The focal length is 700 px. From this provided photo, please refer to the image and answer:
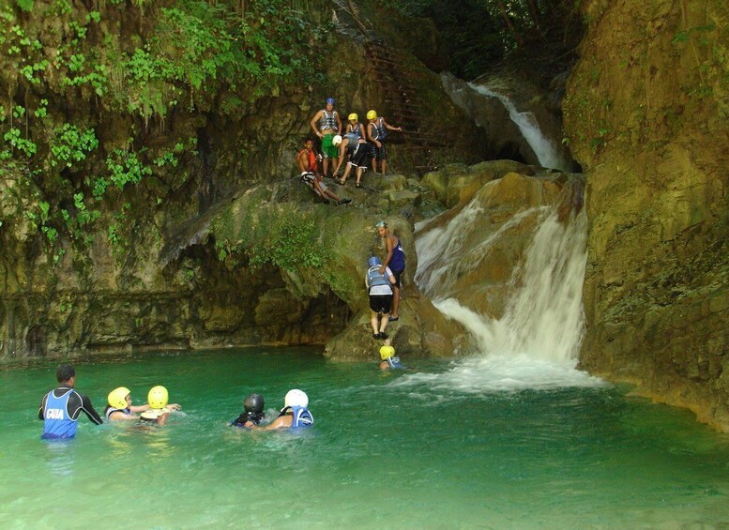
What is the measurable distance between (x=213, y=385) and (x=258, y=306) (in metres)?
5.65

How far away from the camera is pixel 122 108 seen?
1373cm

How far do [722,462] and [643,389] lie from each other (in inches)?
106

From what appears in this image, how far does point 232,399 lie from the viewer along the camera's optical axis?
9.13 metres

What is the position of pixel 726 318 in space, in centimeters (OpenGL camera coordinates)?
(378, -56, -725)

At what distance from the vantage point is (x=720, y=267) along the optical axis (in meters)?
8.17

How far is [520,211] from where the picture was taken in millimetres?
14172

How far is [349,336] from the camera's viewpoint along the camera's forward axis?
12.5 meters

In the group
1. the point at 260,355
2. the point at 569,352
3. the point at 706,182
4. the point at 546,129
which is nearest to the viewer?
the point at 706,182

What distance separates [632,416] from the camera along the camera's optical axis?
292 inches

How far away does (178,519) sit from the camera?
4.88 m

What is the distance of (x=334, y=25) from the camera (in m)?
18.6

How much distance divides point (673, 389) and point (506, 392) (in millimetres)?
1948

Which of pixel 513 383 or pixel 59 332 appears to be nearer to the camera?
pixel 513 383

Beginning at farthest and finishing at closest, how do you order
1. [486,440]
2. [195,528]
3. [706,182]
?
1. [706,182]
2. [486,440]
3. [195,528]

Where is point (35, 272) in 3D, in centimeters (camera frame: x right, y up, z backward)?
(-656, -15, -1385)

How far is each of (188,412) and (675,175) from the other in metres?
7.08

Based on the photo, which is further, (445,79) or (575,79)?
(445,79)

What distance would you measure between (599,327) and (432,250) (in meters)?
5.21

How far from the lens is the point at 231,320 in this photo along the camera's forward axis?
15.9 meters

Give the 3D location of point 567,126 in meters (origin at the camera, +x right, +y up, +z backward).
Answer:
(3.34, 2.29, -11.45)

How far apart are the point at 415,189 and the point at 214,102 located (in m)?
4.99

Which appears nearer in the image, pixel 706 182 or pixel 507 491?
pixel 507 491
